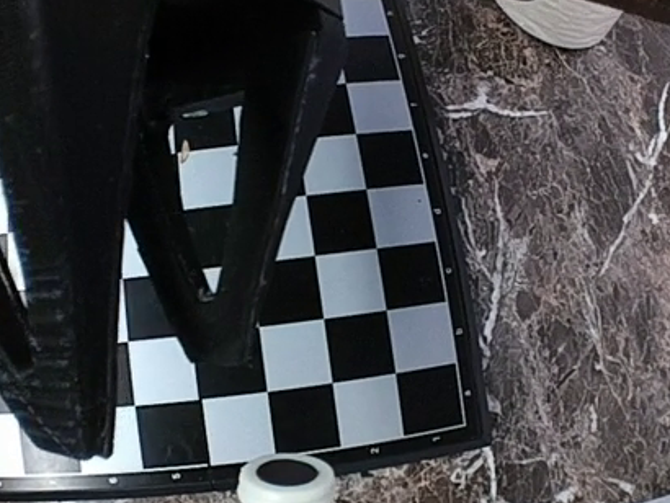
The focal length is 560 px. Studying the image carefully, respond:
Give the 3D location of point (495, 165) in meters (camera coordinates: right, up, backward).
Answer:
(0.096, 0.050, -0.321)

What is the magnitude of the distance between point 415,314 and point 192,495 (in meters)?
0.146

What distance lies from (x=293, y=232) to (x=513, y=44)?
0.201m

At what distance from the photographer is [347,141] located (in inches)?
11.53

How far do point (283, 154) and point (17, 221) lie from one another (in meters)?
0.062

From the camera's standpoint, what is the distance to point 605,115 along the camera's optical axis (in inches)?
13.46

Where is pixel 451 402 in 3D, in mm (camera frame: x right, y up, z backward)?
(59, -75, -270)

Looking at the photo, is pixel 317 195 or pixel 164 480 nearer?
pixel 164 480

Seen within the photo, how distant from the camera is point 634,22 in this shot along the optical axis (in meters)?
0.368

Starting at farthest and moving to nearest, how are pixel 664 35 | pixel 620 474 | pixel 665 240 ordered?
pixel 664 35 > pixel 665 240 > pixel 620 474

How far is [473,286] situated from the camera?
0.302m

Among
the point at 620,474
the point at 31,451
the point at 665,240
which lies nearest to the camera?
the point at 31,451

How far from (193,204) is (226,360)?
0.531 ft

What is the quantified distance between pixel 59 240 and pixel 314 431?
8.46 inches

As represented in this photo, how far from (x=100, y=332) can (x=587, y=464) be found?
30.3 cm

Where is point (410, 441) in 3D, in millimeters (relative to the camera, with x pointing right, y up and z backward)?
(38, -93, -263)

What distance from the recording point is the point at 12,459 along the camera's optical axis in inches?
9.18

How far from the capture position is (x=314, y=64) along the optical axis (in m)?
0.114

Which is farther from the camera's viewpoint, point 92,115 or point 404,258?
point 404,258

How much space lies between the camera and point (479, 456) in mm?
282

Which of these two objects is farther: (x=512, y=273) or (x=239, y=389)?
(x=512, y=273)

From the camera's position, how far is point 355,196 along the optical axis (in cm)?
28.6

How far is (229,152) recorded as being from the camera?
28.3cm
